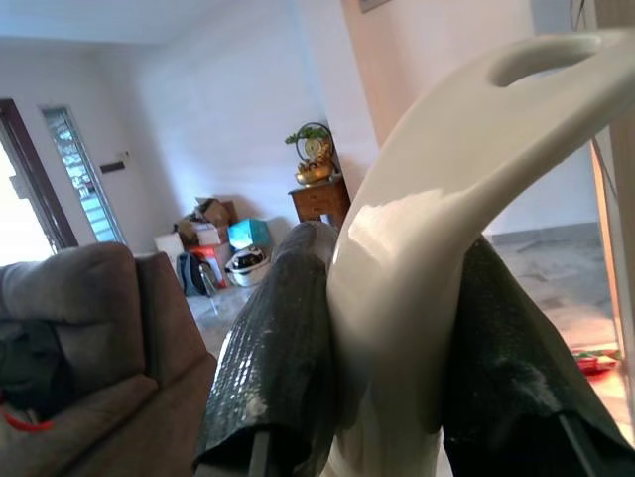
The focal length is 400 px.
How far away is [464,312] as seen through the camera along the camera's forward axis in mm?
63

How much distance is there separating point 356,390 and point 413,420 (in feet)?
0.036

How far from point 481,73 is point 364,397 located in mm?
56

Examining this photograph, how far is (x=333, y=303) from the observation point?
0.208ft

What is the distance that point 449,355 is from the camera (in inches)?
2.47

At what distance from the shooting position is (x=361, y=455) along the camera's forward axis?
2.81 inches

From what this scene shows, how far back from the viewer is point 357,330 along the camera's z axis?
60mm

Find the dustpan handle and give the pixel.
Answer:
[446,190]

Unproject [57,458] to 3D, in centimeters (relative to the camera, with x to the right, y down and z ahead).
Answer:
(-59.1, 50.7, 90.2)

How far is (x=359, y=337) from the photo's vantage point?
0.060 meters

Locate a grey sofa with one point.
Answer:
(89,328)

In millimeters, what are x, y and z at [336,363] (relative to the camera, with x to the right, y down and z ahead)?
(3, 21, 64)

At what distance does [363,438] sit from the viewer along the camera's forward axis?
0.069m

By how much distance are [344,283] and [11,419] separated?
1.205m

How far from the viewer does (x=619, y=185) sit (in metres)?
0.959
